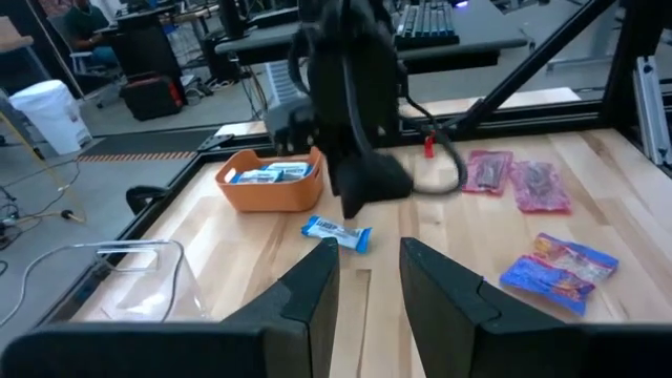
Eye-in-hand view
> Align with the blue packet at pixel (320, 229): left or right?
left
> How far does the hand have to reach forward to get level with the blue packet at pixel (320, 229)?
0.306 m
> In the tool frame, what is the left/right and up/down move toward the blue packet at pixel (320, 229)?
left 0.035 m; down 0.143 m
